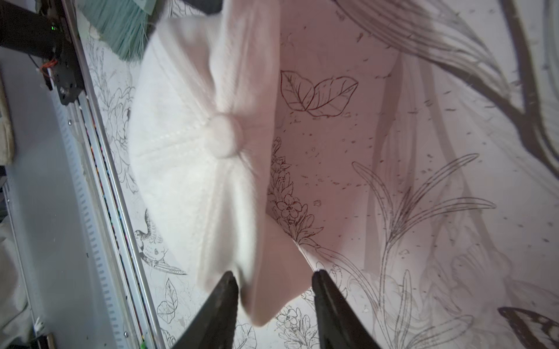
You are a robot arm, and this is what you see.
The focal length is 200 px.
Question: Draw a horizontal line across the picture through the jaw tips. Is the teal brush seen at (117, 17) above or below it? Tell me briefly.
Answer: The teal brush seen at (117, 17) appears above the jaw tips in the picture.

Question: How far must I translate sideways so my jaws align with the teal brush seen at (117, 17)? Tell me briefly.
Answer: Looks like 19.3 cm left.

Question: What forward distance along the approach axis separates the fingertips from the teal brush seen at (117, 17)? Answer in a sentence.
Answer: The teal brush seen at (117, 17) is 22.5 cm ahead.

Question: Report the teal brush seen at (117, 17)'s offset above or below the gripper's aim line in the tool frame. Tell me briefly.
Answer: About 13.7 cm up.

